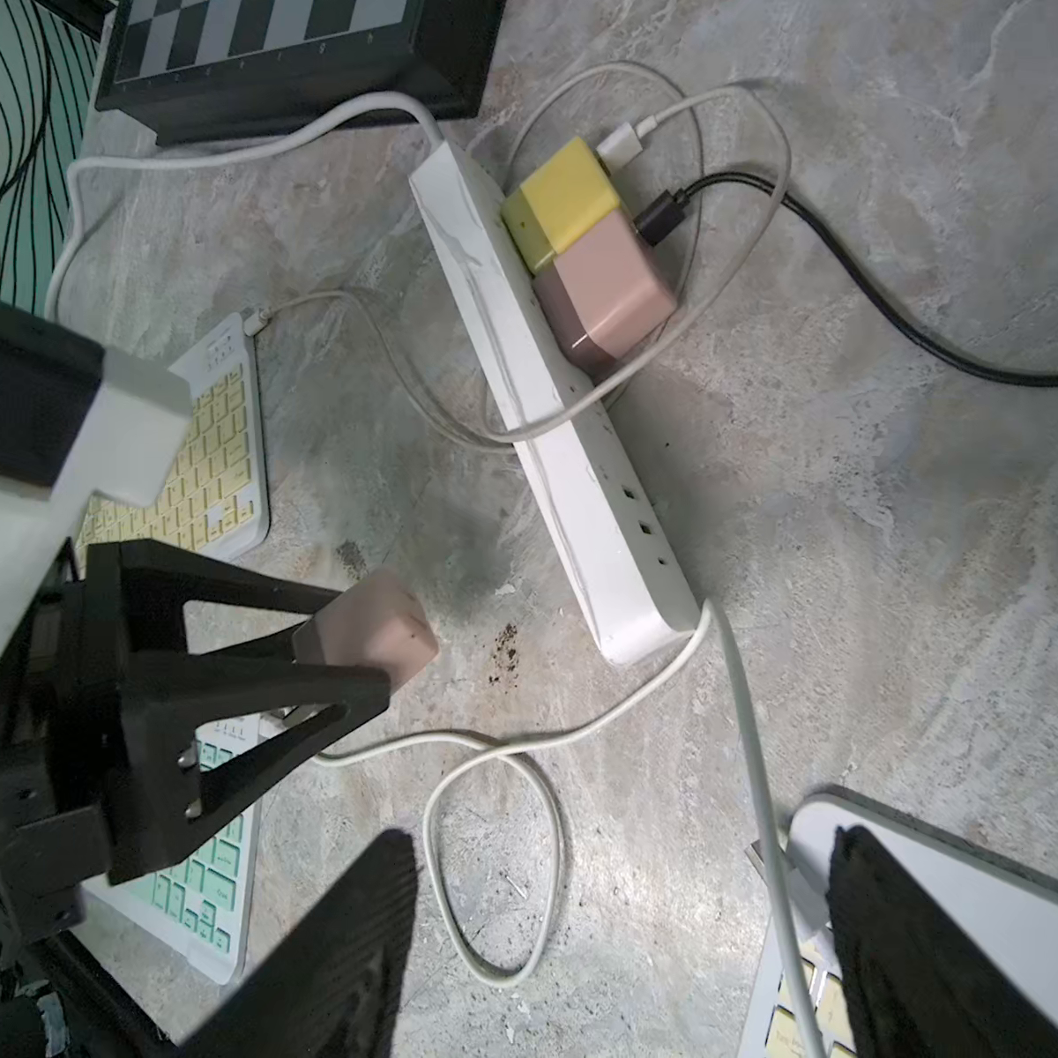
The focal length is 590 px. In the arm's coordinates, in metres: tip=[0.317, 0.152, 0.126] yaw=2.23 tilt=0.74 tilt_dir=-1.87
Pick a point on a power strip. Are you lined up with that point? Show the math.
Power strip: at (598, 512)
Spot straight below the gripper: (783, 724)
Offset right in the image ≈ -0.049 m
Offset up in the image ≈ 0.066 m
Image right, in the arm's axes = (cos(yaw), sin(yaw)) = (cos(2.23), sin(2.23)) = (-0.612, 0.790)
Image up, in the arm's axes = (-sin(yaw), cos(yaw)) = (-0.790, -0.612)
Move = offset right × image right + offset up × image up = -0.049 × (-0.612, 0.790) + 0.066 × (-0.790, -0.612) = (-0.022, -0.079) m
Target = tip + move = (0.317, 0.152) + (-0.022, -0.079) = (0.295, 0.073) m
Length of the move = √((-0.022)² + (-0.079)²) = 0.082 m
Lined up (within 0.02 m)? 0.082 ≥ 0.02, so no
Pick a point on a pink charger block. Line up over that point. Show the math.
Pink charger block: at (604, 295)
Spot straight below the gripper: (783, 724)
Offset right in the image ≈ -0.058 m
Offset up in the image ≈ 0.147 m
Image right, in the arm's axes = (cos(yaw), sin(yaw)) = (cos(2.23), sin(2.23)) = (-0.612, 0.790)
Image up, in the arm's axes = (-sin(yaw), cos(yaw)) = (-0.790, -0.612)
Move = offset right × image right + offset up × image up = -0.058 × (-0.612, 0.790) + 0.147 × (-0.790, -0.612) = (-0.081, -0.136) m
Target = tip + move = (0.317, 0.152) + (-0.081, -0.136) = (0.236, 0.016) m
Length of the move = √((-0.081)² + (-0.136)²) = 0.158 m
Lined up already (within 0.02 m)? 0.158 ≥ 0.02, so no
